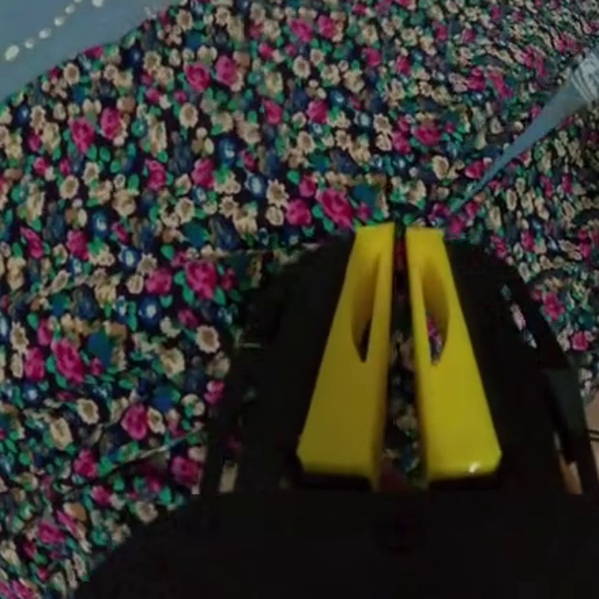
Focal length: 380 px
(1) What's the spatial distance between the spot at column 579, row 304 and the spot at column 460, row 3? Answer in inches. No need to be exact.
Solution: Close to 13 inches.
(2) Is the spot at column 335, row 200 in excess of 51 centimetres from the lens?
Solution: Nope.
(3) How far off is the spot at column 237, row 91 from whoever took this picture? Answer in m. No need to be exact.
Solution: 0.24 metres, roughly.
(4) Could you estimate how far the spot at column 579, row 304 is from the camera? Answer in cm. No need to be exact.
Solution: It's about 31 centimetres away.
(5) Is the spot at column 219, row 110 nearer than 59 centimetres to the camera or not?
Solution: Yep.
